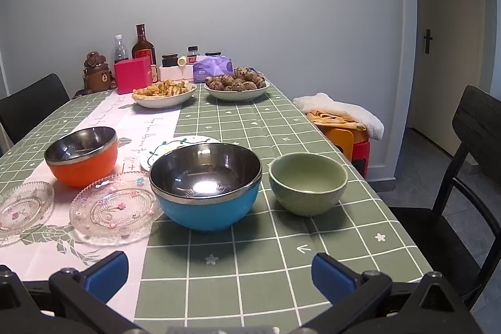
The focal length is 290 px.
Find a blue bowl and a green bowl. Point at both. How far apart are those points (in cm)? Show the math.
Blue bowl: pixel (205, 185), depth: about 35.1 cm
Green bowl: pixel (307, 183), depth: about 36.9 cm
Offset in the image plane: about 13.4 cm
Depth offset = 36.9 - 35.1 = 1.8 cm
Distance = sqrt(offset in the image plane^2 + depth offset^2) = sqrt(13.4^2 + 1.8^2) = 13.5 cm
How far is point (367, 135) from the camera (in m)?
1.01
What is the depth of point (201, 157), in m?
0.36
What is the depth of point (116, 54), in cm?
104.0
